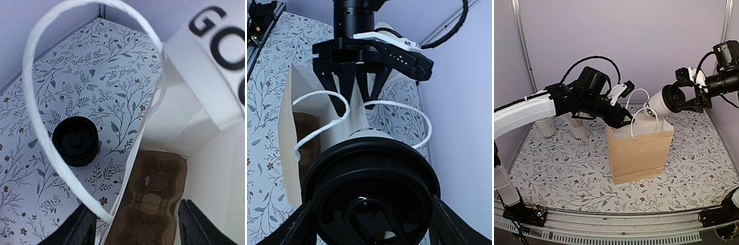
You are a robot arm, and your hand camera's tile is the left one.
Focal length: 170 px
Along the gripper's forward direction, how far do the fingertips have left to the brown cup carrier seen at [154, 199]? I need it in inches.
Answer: 5 inches
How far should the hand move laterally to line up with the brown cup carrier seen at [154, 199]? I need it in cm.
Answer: right: 3 centimetres
